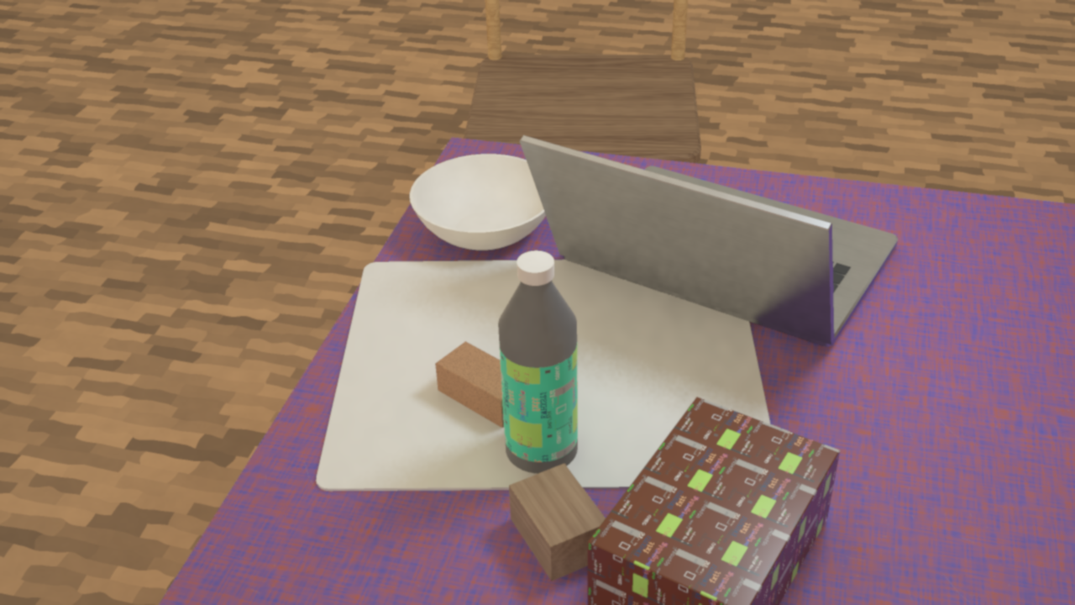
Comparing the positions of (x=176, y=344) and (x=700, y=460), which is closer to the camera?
(x=700, y=460)

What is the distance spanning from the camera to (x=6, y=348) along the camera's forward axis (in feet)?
7.950

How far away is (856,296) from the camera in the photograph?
3.963 feet

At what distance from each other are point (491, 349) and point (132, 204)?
1.957 meters

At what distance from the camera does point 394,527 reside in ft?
3.258

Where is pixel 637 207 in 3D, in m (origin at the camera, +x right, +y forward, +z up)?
(0.097, 1.123, 0.093)

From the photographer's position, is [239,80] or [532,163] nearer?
[532,163]

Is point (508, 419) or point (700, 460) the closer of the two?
point (700, 460)

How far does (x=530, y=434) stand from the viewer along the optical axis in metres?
1.006

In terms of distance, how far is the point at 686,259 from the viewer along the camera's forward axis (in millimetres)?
1158

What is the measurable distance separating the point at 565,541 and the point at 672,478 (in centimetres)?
9.9

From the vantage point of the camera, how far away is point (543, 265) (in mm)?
928

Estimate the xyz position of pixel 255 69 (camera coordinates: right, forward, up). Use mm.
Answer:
(-837, 3433, 692)

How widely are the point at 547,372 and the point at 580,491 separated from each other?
0.336 ft

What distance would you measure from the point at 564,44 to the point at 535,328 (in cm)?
269.2

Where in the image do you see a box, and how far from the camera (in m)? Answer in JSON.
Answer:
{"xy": [473, 381], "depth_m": 1.081}

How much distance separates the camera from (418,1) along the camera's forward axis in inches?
149.59

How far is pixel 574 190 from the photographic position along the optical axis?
1.156 meters

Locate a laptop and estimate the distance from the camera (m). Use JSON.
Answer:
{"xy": [708, 242], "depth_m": 1.110}
